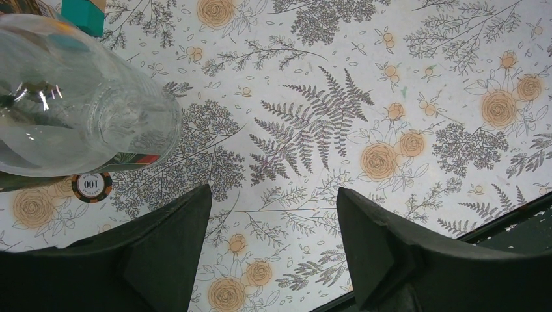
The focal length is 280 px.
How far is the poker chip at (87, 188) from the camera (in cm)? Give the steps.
Physical size ≈ 4.0 cm
Edge pixels: (72, 189), (111, 187)
Apparent size = √((111 - 72)² + (189 - 187)²) = 39 px
Distance = focal length × physical size / apparent size = 280 × 4.0 / 39 = 28.7 cm
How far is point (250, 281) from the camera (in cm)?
29.5
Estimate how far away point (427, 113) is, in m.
0.302
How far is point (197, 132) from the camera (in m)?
0.292
